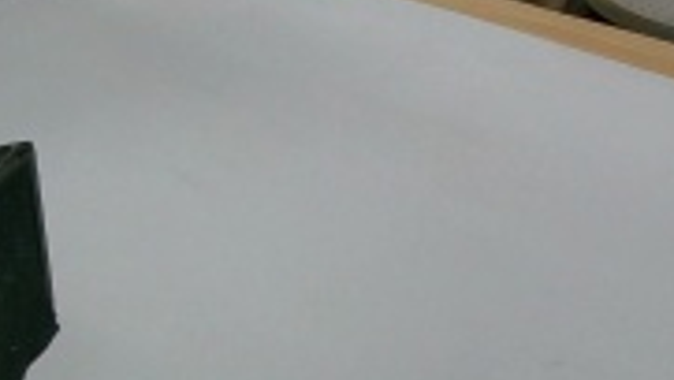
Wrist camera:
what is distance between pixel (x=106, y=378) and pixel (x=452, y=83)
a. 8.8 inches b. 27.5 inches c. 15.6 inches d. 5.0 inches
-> a.
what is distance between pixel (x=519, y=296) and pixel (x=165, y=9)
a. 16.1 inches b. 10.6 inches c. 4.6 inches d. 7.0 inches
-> b.
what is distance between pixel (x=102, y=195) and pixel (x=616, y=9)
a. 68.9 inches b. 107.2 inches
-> a.
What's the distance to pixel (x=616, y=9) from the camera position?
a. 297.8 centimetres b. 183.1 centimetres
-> b.
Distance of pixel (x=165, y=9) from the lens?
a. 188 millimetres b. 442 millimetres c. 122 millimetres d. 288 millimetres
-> b.
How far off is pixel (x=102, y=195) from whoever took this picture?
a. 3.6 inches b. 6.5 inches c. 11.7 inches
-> c.
